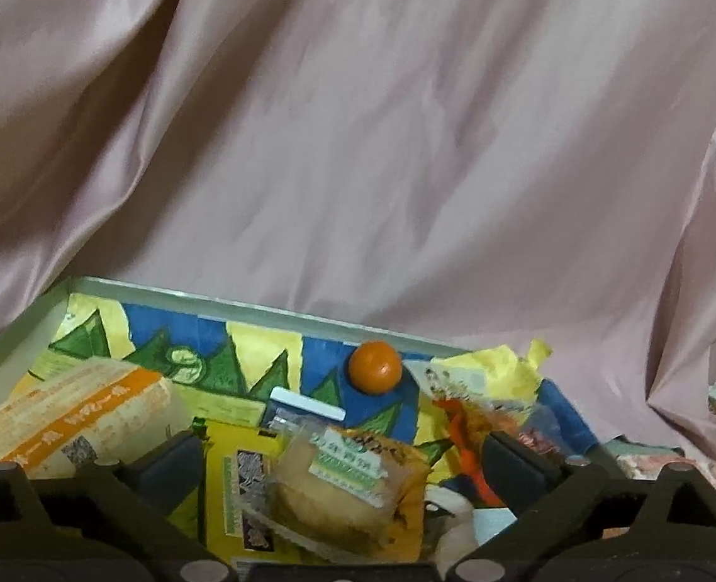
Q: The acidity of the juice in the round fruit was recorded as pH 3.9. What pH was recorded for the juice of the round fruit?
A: pH 3.9
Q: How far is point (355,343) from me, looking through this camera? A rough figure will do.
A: 0.33 m
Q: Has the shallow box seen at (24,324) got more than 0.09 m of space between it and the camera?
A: yep
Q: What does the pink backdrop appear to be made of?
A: It appears to be made of a smooth, slightly shiny fabric.
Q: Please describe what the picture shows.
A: The picture shows a gripper's dark jaws in front of a shallow tray with a colourful lining, which holds packaged foods and a round orange fruit, with a draped pink cloth behind.
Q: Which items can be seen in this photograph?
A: A shallow tray, an orange round fruit, several packaged foods, a pink cloth and the dark jaws of a gripper are in view.
